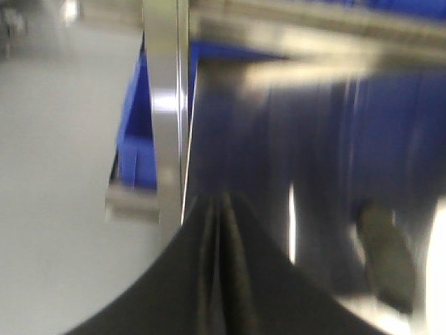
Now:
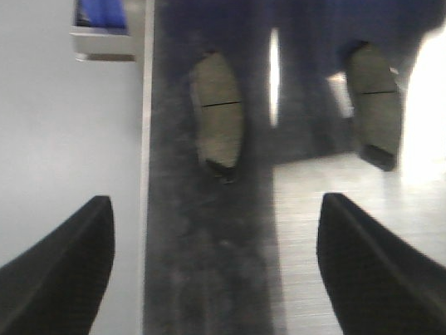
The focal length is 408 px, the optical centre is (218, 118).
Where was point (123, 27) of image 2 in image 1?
[155, 188]
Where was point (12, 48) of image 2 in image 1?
[46, 203]
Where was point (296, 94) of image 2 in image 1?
[313, 243]
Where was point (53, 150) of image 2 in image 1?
[61, 311]
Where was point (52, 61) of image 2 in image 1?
[80, 218]
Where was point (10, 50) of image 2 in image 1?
[43, 205]
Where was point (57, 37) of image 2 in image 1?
[89, 196]
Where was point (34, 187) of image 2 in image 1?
out of view
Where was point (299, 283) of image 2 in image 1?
out of view
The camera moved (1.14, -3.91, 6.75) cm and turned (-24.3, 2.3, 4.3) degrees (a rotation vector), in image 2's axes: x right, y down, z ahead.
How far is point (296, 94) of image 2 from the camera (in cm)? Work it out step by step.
In image 1: (313, 243)
Lens distortion: small
With the camera's turn undone = (313, 243) rotated by (24.3, -2.3, -4.3) degrees = (295, 59)
Parallax in y = 59 - 94 = -35 px
Pixels from centre = 59 - 118 = -59 px
Depth = (focal length * move down - pixels from centre * move ahead) / parallax = (408 * (-3.91) - (-59) * 6.75) / (-35) = (-1595.28 - (-398.25)) / (-35) = -1197.03 / (-35) = 34.2 cm
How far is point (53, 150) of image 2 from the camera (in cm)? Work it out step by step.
In image 1: (61, 311)
Lens distortion: small
With the camera's turn undone = (61, 311) rotated by (24.3, -2.3, -4.3) degrees = (66, 137)
Parallax in x = 66 - 53 = 13 px
Pixels from centre = 66 - 218 = -152 px
Depth = (focal length * move right - pixels from centre * move ahead) / parallax = (408 * 1.14 - (-152) * 6.75) / 13 = (465.12 - (-1026)) / 13 = 1491.12 / 13 = 114.7 cm
